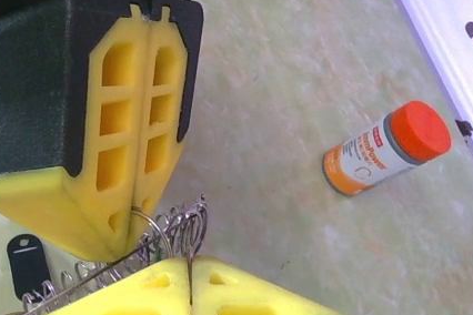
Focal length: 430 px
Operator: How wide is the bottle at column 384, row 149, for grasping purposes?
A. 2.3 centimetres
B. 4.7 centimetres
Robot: B
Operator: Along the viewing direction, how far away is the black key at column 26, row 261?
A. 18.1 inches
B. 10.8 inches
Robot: B
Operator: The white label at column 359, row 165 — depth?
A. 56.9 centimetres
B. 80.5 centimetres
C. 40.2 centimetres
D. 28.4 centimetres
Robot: C
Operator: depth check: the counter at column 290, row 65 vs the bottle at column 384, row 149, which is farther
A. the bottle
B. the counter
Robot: B
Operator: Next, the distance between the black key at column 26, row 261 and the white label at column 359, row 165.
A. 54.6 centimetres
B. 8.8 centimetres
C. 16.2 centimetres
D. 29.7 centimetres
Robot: D
